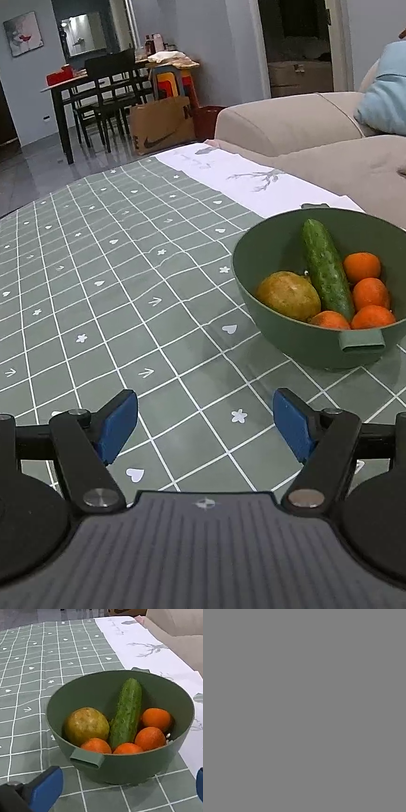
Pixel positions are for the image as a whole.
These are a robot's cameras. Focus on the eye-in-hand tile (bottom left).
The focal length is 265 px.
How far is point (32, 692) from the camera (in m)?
0.519
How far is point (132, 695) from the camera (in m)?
0.392
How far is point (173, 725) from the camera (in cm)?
38.4
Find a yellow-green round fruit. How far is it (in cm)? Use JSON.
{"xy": [87, 724], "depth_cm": 34.5}
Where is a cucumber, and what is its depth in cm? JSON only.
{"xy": [125, 711], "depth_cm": 37.4}
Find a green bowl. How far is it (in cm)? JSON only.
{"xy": [179, 700], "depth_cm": 37.4}
